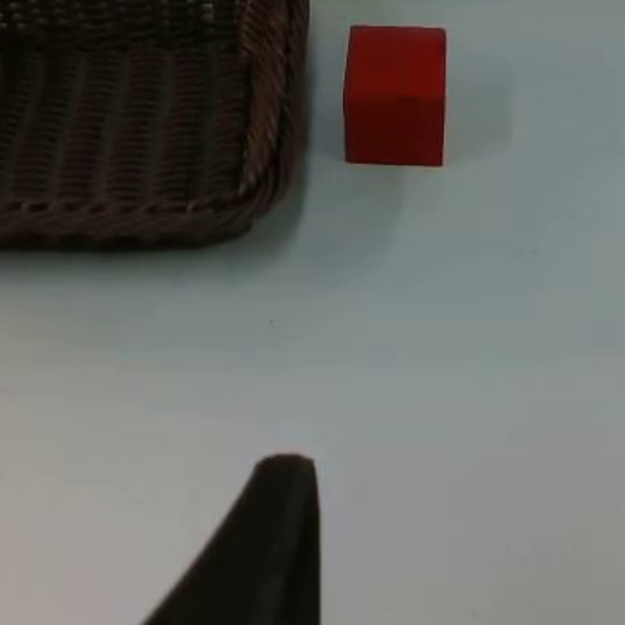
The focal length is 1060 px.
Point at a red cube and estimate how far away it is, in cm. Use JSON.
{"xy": [396, 63], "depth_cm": 49.9}
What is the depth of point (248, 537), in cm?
9.5
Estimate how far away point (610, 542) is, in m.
0.397
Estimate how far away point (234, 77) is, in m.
0.550
